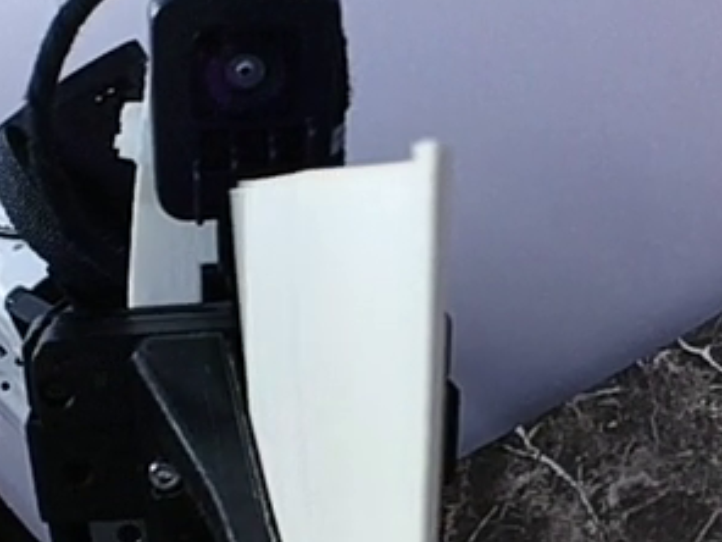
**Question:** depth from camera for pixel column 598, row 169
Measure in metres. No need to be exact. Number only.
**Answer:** 0.69

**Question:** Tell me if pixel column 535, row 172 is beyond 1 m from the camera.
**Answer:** no

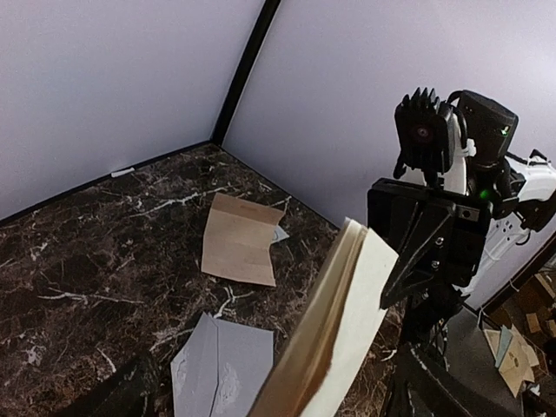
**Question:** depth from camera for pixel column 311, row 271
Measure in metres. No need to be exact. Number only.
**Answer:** 0.62

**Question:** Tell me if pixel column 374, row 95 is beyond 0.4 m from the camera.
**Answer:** yes

